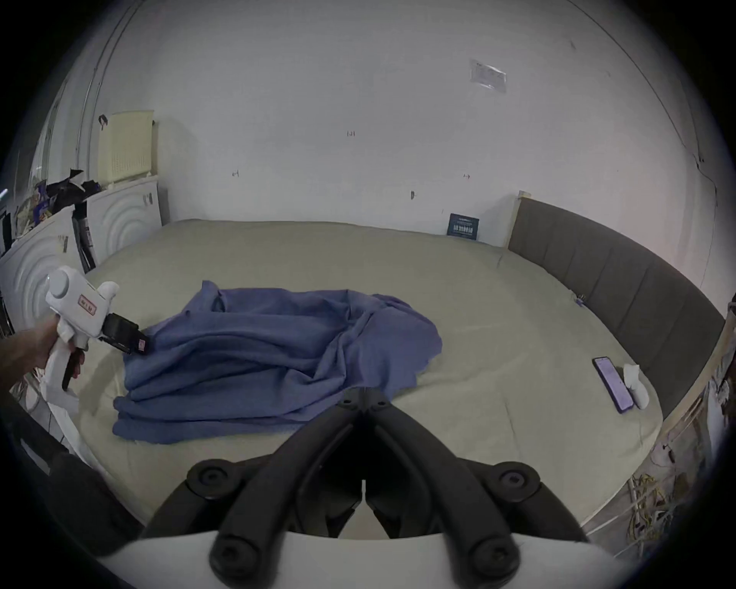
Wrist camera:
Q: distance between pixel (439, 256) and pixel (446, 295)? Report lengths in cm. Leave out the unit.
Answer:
29.3
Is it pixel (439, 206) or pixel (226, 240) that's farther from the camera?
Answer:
pixel (439, 206)
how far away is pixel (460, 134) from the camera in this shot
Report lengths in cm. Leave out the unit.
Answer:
83.7
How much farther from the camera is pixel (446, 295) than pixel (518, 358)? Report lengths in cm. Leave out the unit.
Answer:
17.6
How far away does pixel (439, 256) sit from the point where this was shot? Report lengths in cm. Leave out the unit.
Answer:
75.5
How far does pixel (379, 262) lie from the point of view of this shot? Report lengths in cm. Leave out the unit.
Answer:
64.7
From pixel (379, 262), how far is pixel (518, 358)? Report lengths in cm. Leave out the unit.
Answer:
45.5
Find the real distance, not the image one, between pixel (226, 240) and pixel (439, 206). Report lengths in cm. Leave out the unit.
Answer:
101.7
